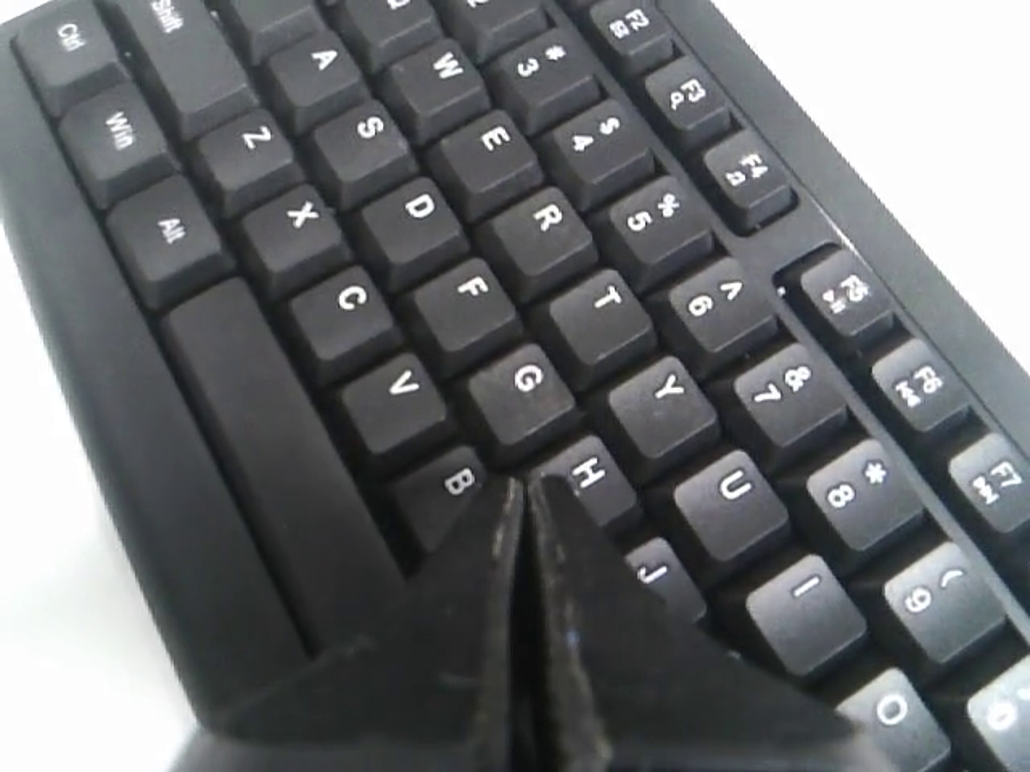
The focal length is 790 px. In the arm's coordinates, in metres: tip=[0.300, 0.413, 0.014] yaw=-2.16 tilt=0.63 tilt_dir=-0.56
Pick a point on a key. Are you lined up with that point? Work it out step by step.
Key: at (306, 510)
Spot straight below the gripper: (523, 575)
Error right in the image ~ -0.035 m
Error up in the image ~ 0.009 m
Image right, in the arm's axes = (cos(yaw), sin(yaw)) = (cos(-2.16), sin(-2.16)) = (-0.556, -0.831)
Image up, in the arm's axes = (-sin(yaw), cos(yaw)) = (0.831, -0.556)
Move = error right * image right + error up * image up = -0.035 * (-0.556, -0.831) + 0.009 * (0.831, -0.556) = (0.027, 0.024) m
Target = tip + move = (0.300, 0.413) + (0.027, 0.024) = (0.327, 0.437) m
Distance to move = sqrt(0.027**2 + 0.024**2) = 0.036 m
Lined up (within 0.02 m)? 0.036 >= 0.02, so no
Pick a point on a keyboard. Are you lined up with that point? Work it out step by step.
Keyboard: at (416, 248)
Spot straight below the gripper: (523, 575)
Error right in the image ~ -0.020 m
Error up in the image ~ 0.055 m
Image right, in the arm's axes = (cos(yaw), sin(yaw)) = (cos(-2.16), sin(-2.16)) = (-0.556, -0.831)
Image up, in the arm's axes = (-sin(yaw), cos(yaw)) = (0.831, -0.556)
Move = error right * image right + error up * image up = -0.020 * (-0.556, -0.831) + 0.055 * (0.831, -0.556) = (0.057, -0.014) m
Target = tip + move = (0.300, 0.413) + (0.057, -0.014) = (0.357, 0.399) m
Distance to move = sqrt(0.057**2 + (-0.014)**2) = 0.059 m
Lined up (within 0.02 m)? 0.059 >= 0.02, so no
